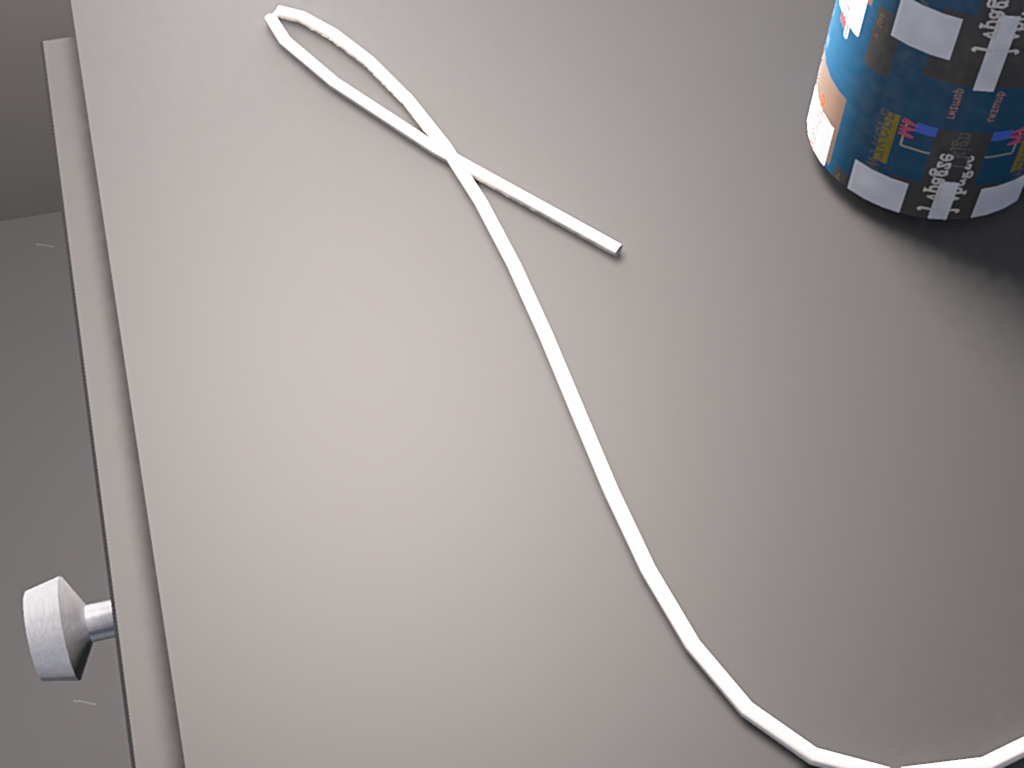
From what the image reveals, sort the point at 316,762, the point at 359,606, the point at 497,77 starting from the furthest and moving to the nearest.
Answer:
the point at 497,77 → the point at 359,606 → the point at 316,762

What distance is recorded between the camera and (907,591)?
30.7 cm

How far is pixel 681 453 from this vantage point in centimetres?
32.7

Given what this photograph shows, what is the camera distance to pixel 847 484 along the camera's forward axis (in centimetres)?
32.3

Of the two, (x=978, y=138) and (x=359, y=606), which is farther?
(x=978, y=138)

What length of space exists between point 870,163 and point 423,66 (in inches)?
4.99

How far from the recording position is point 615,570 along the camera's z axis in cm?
30.8

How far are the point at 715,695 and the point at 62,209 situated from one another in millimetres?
218

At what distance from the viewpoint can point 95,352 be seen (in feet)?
1.18

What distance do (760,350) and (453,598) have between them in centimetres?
9.8

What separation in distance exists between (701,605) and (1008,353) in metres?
0.10

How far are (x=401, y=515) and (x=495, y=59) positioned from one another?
15.2 centimetres

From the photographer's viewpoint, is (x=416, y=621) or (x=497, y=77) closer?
(x=416, y=621)

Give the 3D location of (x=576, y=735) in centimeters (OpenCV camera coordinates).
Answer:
(1.3, 6.9, 28.5)

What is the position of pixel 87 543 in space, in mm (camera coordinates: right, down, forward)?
(-285, 107, 977)

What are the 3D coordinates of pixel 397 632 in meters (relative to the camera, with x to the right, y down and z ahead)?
(-0.023, 0.051, 0.298)

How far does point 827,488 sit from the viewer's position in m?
0.32

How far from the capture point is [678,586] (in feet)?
1.00

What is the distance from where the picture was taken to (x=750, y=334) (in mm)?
349

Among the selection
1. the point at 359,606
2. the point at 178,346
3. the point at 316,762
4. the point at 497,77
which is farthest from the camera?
the point at 497,77

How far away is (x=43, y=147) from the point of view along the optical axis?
110.9 cm

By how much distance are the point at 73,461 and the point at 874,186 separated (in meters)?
0.77
